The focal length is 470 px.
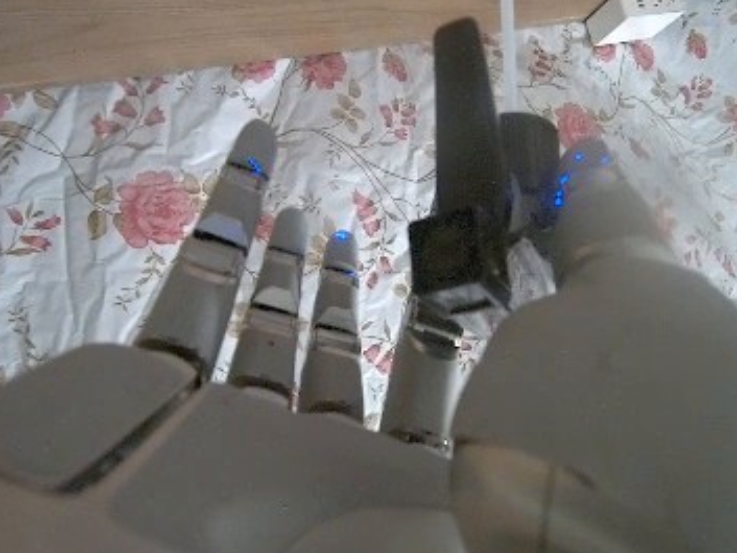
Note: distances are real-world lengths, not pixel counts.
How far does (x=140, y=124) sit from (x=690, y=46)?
2.918ft

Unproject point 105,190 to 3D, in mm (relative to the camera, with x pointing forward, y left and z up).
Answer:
(530, 281, 84)

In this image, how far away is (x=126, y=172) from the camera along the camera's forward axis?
538 millimetres

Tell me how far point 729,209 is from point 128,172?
0.930 metres

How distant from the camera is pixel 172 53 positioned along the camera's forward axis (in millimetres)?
538

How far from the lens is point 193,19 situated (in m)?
0.498

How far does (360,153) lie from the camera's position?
23.93 inches

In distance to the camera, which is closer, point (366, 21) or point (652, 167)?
point (366, 21)

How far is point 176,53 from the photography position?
1.770 ft

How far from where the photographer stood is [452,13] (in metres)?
0.633

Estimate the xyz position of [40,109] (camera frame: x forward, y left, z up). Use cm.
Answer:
(53.1, 34.6, 16.2)

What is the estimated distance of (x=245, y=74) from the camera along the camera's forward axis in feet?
1.955

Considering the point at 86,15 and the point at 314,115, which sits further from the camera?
the point at 314,115

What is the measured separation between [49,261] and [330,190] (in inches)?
12.14

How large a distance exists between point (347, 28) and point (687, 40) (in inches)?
25.09

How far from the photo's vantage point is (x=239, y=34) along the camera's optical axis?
54.1cm

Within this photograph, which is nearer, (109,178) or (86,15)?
(86,15)

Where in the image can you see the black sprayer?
(466, 165)
